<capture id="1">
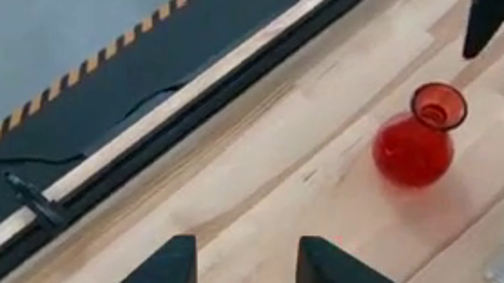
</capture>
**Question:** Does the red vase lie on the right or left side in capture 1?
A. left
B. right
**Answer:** B

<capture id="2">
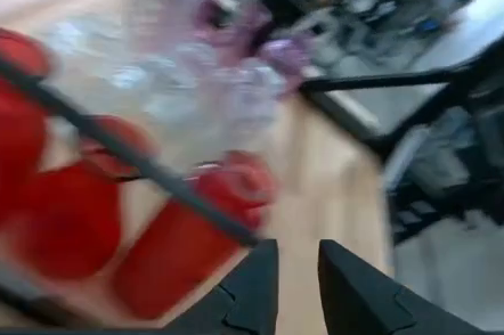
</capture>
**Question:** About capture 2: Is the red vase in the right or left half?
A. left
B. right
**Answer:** A

